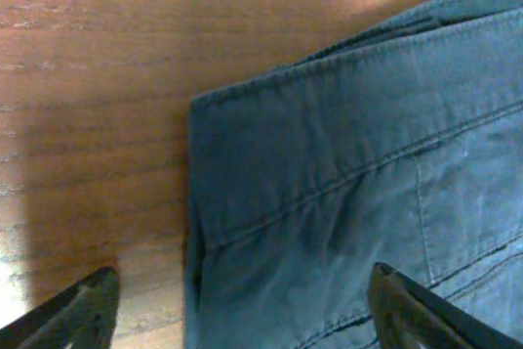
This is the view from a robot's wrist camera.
[INFO] fingertips to the navy fabric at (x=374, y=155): 83 millimetres
